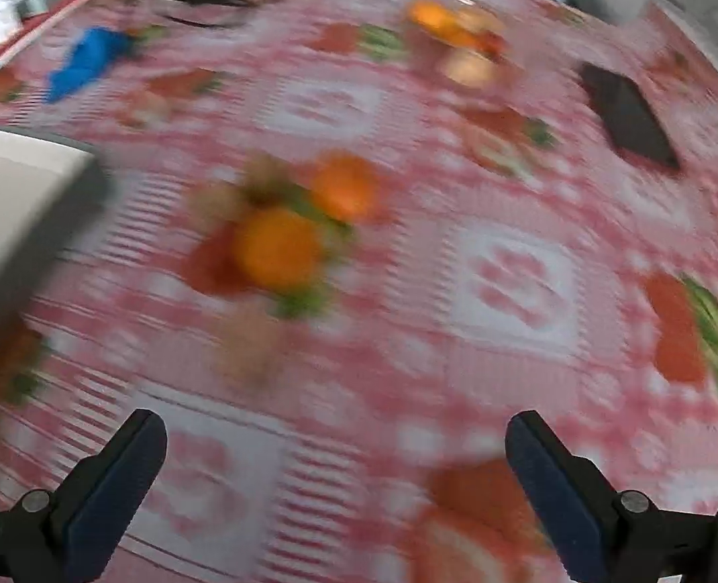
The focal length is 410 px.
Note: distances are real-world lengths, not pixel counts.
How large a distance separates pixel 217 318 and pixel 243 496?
7.9 centimetres

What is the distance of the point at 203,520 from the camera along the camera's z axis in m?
0.132

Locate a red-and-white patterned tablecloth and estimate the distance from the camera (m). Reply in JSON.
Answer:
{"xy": [519, 272], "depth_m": 0.200}

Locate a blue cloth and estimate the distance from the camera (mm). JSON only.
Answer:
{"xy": [90, 58], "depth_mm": 290}

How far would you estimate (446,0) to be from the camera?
0.413 m

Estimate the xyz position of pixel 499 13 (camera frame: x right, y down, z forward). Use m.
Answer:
(0.178, -0.340, 0.405)

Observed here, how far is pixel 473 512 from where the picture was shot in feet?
0.460

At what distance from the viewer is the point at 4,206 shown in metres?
0.206

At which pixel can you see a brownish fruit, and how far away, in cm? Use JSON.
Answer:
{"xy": [254, 346], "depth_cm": 17.2}

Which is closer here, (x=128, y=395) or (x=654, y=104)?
(x=128, y=395)

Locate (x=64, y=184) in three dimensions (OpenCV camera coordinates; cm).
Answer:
(-15.7, -5.8, 17.6)

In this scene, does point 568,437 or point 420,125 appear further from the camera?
point 420,125

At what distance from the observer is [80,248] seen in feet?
0.634

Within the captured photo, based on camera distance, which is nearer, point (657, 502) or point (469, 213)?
point (657, 502)

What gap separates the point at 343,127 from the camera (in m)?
0.252

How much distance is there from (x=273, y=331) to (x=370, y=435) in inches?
2.39

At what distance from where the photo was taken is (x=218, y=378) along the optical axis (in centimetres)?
16.3

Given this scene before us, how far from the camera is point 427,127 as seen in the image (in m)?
0.258

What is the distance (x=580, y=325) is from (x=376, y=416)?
11.3 cm

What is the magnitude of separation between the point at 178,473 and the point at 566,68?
17.93 inches
